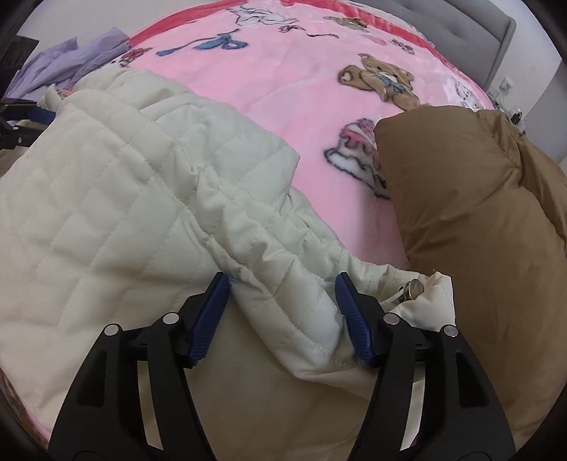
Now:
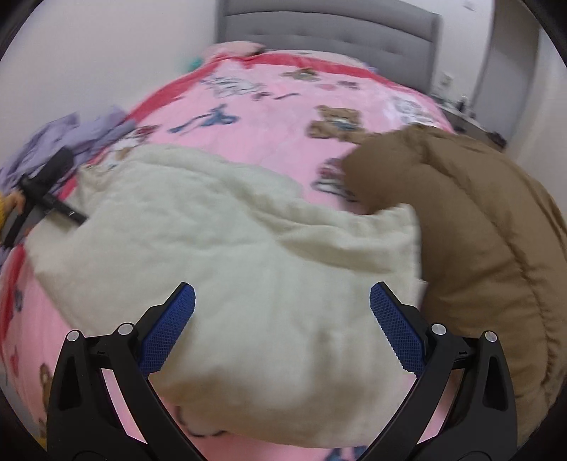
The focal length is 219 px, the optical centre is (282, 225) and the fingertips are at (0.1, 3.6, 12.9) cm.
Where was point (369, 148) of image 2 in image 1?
[425, 119]
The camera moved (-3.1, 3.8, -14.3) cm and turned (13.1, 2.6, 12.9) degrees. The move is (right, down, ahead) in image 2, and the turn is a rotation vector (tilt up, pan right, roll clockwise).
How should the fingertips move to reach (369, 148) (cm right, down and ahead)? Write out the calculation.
Same point in image 1: (425, 119)
Lens distortion: too large to triangulate
Depth by eye ≈ 30.0 cm
Right of the camera ≈ 13.3 cm
Down from the camera ≈ -11.6 cm
From the fingertips = (right, down, depth) − fingertips = (13.3, -11.6, 30.0) − (0.1, 3.6, 12.9) = (13.2, -15.2, 17.1) cm
Is that point where the fingertips would close? no
